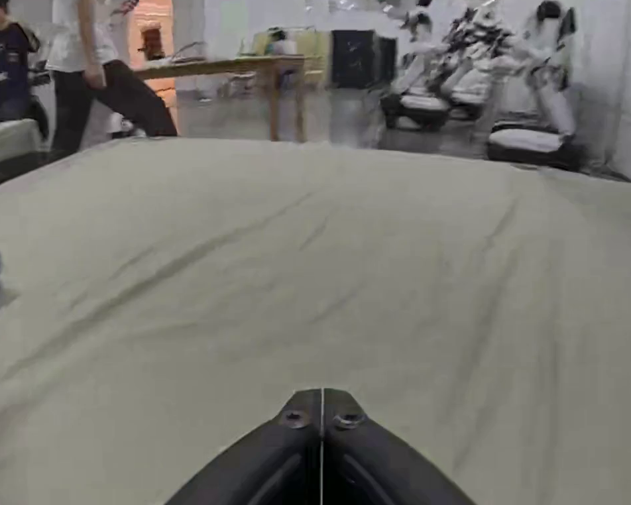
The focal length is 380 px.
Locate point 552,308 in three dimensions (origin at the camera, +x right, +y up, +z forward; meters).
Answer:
(0.291, -0.072, 0.401)

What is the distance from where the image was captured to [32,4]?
482.6 centimetres

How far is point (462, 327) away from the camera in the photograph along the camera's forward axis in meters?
0.38

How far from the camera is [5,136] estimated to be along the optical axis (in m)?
1.51

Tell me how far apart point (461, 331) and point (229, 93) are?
286.44 inches

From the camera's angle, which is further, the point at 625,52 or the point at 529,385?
the point at 625,52

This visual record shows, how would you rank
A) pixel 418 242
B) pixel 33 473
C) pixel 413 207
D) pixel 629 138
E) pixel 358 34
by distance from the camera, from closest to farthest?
pixel 33 473 → pixel 418 242 → pixel 413 207 → pixel 629 138 → pixel 358 34

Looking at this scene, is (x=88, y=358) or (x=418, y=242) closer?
(x=88, y=358)

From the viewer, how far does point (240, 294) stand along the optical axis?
0.44m

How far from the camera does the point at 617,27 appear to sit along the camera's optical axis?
2145 millimetres

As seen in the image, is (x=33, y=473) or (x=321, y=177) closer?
(x=33, y=473)

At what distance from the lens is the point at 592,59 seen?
269.2 cm

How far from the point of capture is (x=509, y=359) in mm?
335

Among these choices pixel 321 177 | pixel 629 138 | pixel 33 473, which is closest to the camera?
pixel 33 473

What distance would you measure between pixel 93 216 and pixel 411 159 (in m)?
0.82

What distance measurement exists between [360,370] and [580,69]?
14.207 ft

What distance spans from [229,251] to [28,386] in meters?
0.32

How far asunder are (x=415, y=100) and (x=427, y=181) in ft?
10.03

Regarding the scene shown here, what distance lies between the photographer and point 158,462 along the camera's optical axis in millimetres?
239

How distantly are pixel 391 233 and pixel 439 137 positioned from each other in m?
3.37

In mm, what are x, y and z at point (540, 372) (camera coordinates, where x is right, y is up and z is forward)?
(219, -120, 314)

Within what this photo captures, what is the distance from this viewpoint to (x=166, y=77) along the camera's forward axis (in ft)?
6.39

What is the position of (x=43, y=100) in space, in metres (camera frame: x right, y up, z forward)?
(-2.026, 1.095, 2.159)
